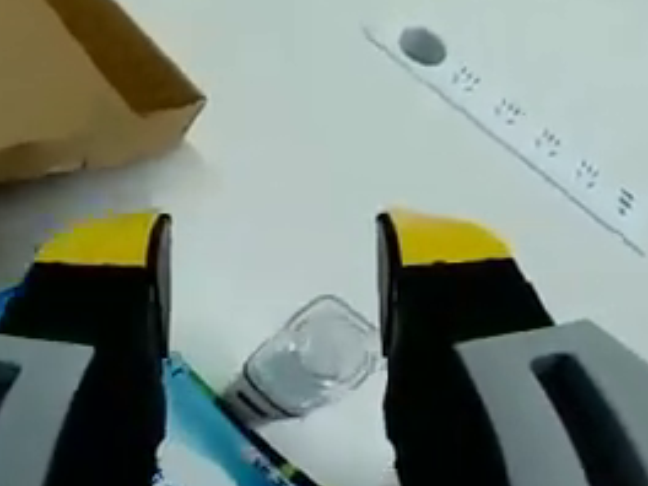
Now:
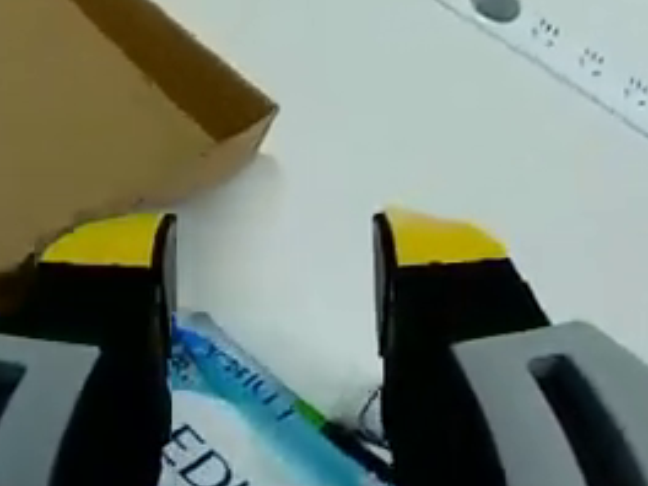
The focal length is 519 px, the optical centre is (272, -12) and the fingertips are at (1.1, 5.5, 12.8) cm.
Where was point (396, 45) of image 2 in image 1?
[325, 69]
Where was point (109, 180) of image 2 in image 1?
[44, 131]
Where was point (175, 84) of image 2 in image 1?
[116, 67]
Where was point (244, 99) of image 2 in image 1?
[178, 85]
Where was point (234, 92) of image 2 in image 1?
[170, 78]
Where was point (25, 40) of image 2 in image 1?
out of view
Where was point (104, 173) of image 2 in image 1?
[35, 121]
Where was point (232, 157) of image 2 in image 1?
[157, 138]
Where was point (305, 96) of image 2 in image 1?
[236, 99]
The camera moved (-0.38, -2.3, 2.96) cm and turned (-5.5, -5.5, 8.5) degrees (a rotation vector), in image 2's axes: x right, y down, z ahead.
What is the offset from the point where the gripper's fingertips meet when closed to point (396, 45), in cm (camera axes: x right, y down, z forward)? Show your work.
Same point in image 1: (325, 69)
Lens distortion: small
Corrected for the turn = (325, 69) rotated by (5.5, 5.5, -8.5) degrees = (383, 7)
Parallax in y = 7 - 45 = -38 px
Pixels from centre = 7 - (-12) = 19 px
Depth = (focal length · move down - pixels from centre · move ahead) / parallax = (519 · (-2.3) - 19 · 2.96) / (-38) = (-1193.7 - 56.24) / (-38) = -1249.94 / (-38) = 32.9 cm
Right of the camera ≈ 8.0 cm
Down from the camera ≈ 3.7 cm
Offset = (right, down, depth) - fingertips = (8.0, 3.7, 32.9) - (1.1, 5.5, 12.8) = (6.9, -1.8, 20.1) cm
Is that point where the fingertips would close? no
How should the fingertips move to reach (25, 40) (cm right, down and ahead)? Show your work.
Same point in image 1: out of view, so can't triangulate
Depth by eye ≈ 27.7 cm
Right of the camera ≈ -14.4 cm
Down from the camera ≈ 3.0 cm
Offset = (right, down, depth) - fingertips = (-14.4, 3.0, 27.7) - (1.1, 5.5, 12.8) = (-15.5, -2.5, 14.9) cm
Is that point where the fingertips would close? no
